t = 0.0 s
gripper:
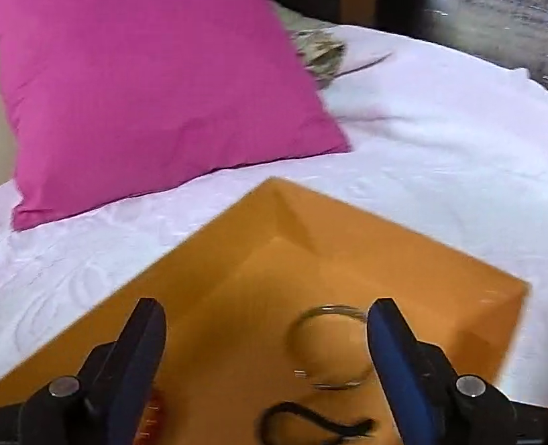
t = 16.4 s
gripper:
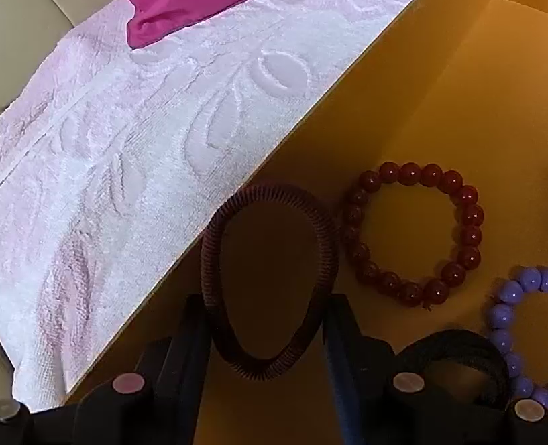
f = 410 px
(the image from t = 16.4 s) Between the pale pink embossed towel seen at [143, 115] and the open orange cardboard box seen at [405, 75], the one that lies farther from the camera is the pale pink embossed towel.
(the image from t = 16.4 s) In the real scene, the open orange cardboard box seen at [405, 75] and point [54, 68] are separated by 28 centimeters, point to point.
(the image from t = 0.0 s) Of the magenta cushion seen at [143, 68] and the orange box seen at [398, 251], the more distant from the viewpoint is the magenta cushion.
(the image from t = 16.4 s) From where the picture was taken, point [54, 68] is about 29 centimeters away.
